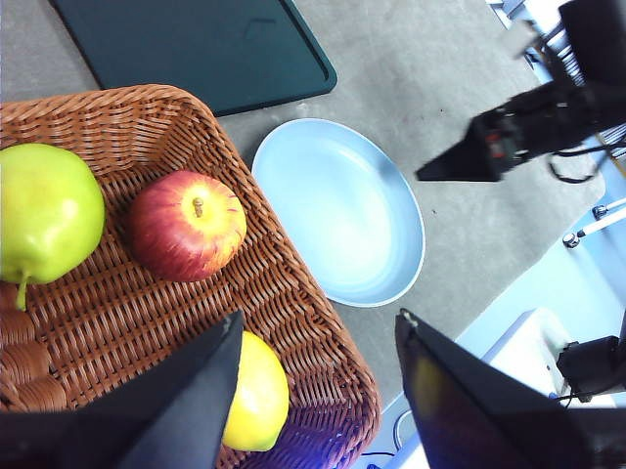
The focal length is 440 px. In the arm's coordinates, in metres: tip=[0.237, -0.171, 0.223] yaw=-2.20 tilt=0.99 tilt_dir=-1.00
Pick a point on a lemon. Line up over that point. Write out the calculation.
Lemon: pixel (259, 393)
Going straight down, the gripper lands at: (162, 422)
Error right in the picture ≈ -0.020 m, after correcting for the viewing angle (in raw pixels, the point is right of the landing spot)
Error up in the picture ≈ -0.022 m, after correcting for the viewing angle (in raw pixels, the point is above the landing spot)
Picture right, in the arm's axes = (cos(yaw), sin(yaw)) = (cos(-2.20), sin(-2.20)) = (-0.589, -0.808)
Picture up, in the arm's axes = (-sin(yaw), cos(yaw)) = (0.808, -0.589)
Move = error right × picture right + error up × picture up = -0.020 × (-0.589, -0.808) + (-0.022) × (0.808, -0.589) = (-0.006, 0.029) m
Goal = tip + move = (0.237, -0.171) + (-0.006, 0.029) = (0.231, -0.142) m
Distance to move = √((-0.006)² + 0.029²) = 0.030 m
Lined up already (within 0.02 m)? 0.030 ≥ 0.02, so no
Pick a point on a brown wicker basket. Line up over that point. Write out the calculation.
Brown wicker basket: pixel (96, 326)
Going straight down, the gripper lands at: (162, 422)
Error right in the picture ≈ -0.054 m
Error up in the picture ≈ 0.052 m
Picture right, in the arm's axes = (cos(yaw), sin(yaw)) = (cos(-2.20), sin(-2.20)) = (-0.589, -0.808)
Picture up, in the arm's axes = (-sin(yaw), cos(yaw)) = (0.808, -0.589)
Move = error right × picture right + error up × picture up = -0.054 × (-0.589, -0.808) + 0.052 × (0.808, -0.589) = (0.074, 0.013) m
Goal = tip + move = (0.237, -0.171) + (0.074, 0.013) = (0.311, -0.158) m
Distance to move = √(0.074² + 0.013²) = 0.075 m
Lined up already (within 0.02 m)? 0.075 ≥ 0.02, so no
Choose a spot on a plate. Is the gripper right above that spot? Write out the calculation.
Plate: pixel (344, 204)
Going straight down, the gripper lands at: (162, 422)
Error right in the picture ≈ 0.147 m
Error up in the picture ≈ 0.223 m
Picture right, in the arm's axes = (cos(yaw), sin(yaw)) = (cos(-2.20), sin(-2.20)) = (-0.589, -0.808)
Picture up, in the arm's axes = (-sin(yaw), cos(yaw)) = (0.808, -0.589)
Move = error right × picture right + error up × picture up = 0.147 × (-0.589, -0.808) + 0.223 × (0.808, -0.589) = (0.094, -0.250) m
Goal = tip + move = (0.237, -0.171) + (0.094, -0.250) = (0.331, -0.421) m
Distance to move = √(0.094² + (-0.250)²) = 0.267 m
Lined up (within 0.02 m)? 0.267 ≥ 0.02, so no
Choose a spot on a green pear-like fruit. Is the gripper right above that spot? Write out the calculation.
Green pear-like fruit: pixel (51, 195)
Going straight down, the gripper lands at: (162, 422)
Error right in the picture ≈ -0.094 m
Error up in the picture ≈ 0.095 m
Picture right, in the arm's axes = (cos(yaw), sin(yaw)) = (cos(-2.20), sin(-2.20)) = (-0.589, -0.808)
Picture up, in the arm's axes = (-sin(yaw), cos(yaw)) = (0.808, -0.589)
Move = error right × picture right + error up × picture up = -0.094 × (-0.589, -0.808) + 0.095 × (0.808, -0.589) = (0.132, 0.020) m
Goal = tip + move = (0.237, -0.171) + (0.132, 0.020) = (0.369, -0.151) m
Distance to move = √(0.132² + 0.020²) = 0.134 m
Lined up (within 0.02 m)? 0.134 ≥ 0.02, so no
